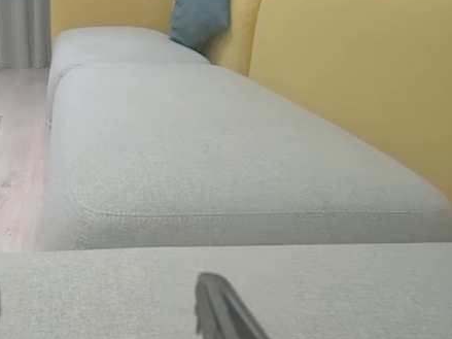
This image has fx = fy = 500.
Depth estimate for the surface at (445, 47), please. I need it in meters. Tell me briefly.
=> I'd estimate 0.909 meters.
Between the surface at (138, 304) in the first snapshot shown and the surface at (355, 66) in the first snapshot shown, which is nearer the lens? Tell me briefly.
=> It looks like the surface at (138, 304) in the first snapshot shown is nearer.
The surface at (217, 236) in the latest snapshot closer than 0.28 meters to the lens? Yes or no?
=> no
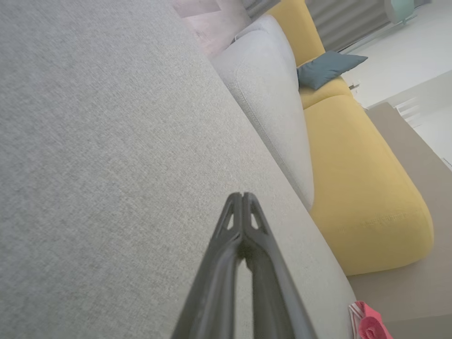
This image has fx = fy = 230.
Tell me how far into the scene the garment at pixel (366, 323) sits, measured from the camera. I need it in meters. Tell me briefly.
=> Maybe 0.430 meters.
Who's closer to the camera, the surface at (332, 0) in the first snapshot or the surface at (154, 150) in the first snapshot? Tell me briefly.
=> Closer: the surface at (154, 150) in the first snapshot
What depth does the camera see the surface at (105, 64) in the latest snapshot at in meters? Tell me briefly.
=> I'd say 0.200 meters.
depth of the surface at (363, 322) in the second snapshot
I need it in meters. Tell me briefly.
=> Approximately 0.432 meters.
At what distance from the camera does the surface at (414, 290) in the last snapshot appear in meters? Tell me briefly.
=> Estimated at 0.735 meters.
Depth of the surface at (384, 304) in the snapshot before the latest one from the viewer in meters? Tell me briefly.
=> 0.408 meters or so.
